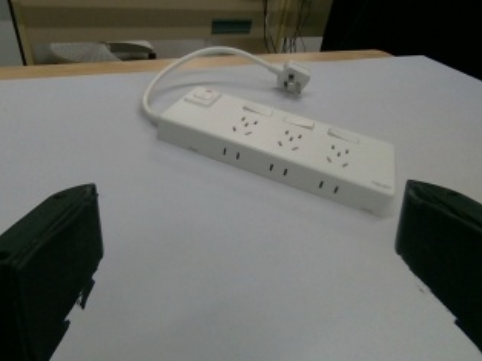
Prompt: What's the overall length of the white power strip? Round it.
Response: The true length of the white power strip, not its pixel size, is 21 cm.

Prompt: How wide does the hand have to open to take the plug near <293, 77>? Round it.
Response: The estimated width of the plug near <293, 77> is 4 cm.

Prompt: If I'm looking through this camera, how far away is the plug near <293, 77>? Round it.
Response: The distance from the camera to the plug near <293, 77> is 43 cm.

